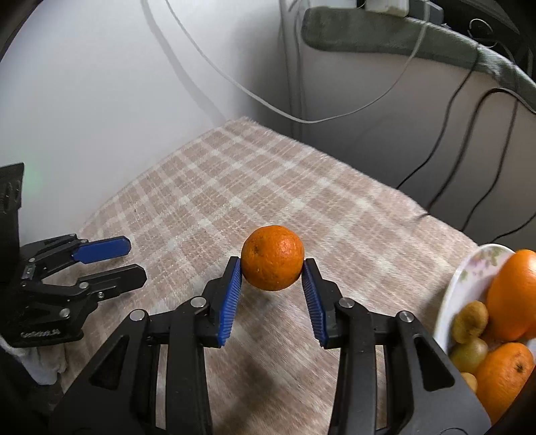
For a 50 millimetres opening, is the tangerine narrow enough? Format: JSON Answer: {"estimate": true}
Tell which is farther away: the worktop or the tangerine. Format: JSON Answer: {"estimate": "worktop"}
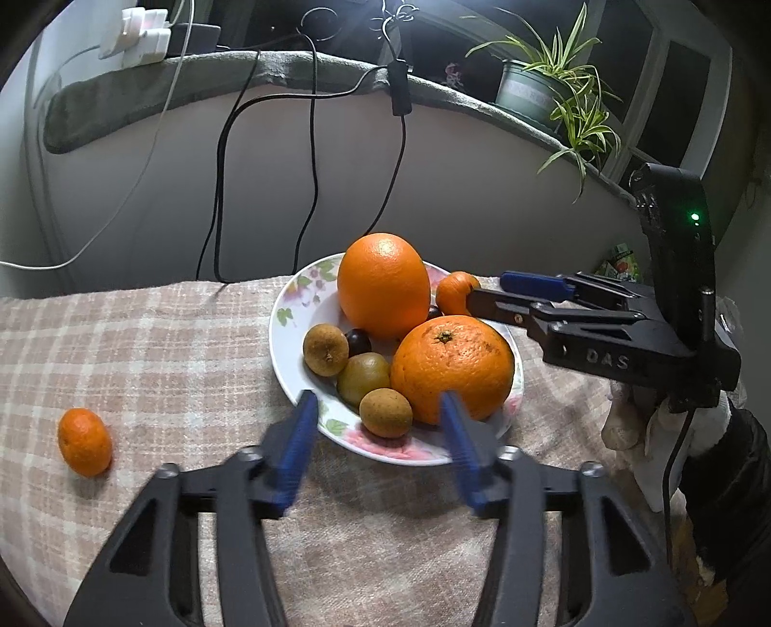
Tell which is farther away: the flowered plate or the big round orange at (452, 369). Format: JSON Answer: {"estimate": "flowered plate"}
